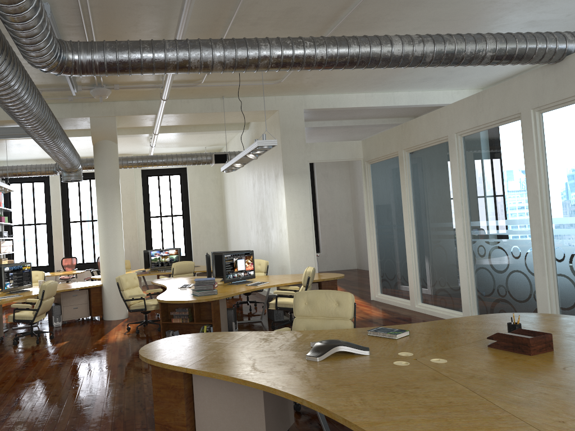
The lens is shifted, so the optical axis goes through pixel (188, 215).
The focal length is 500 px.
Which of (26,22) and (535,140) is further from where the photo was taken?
(535,140)

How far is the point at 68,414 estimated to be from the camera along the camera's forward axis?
15.9 ft

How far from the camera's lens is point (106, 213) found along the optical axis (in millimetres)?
10263

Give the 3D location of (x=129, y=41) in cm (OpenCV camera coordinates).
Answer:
(-59, -177, 508)

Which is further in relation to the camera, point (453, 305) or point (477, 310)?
point (453, 305)

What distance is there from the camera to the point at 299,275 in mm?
9487

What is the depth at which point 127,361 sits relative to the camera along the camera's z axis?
22.2 ft

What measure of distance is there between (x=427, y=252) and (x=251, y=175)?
17.5ft

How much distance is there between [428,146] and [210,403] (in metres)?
6.60

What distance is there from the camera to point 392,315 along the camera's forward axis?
8789 millimetres

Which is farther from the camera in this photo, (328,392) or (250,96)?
(250,96)

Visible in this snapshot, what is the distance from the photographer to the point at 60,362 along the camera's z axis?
6929 millimetres

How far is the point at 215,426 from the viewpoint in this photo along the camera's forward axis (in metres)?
3.75

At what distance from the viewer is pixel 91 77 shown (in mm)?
8471

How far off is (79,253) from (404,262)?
54.1 ft

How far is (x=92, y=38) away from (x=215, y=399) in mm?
5030

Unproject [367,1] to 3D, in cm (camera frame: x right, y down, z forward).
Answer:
(226, -269, 626)

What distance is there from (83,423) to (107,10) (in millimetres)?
4627

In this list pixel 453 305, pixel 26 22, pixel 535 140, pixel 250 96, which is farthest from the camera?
pixel 250 96

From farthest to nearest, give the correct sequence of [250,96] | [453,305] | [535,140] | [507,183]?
[250,96], [453,305], [507,183], [535,140]

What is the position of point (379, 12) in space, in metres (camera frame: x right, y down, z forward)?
(2.54, -2.69, 6.59)

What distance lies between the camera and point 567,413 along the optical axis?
91.0 inches

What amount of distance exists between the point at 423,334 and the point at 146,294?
19.2 ft
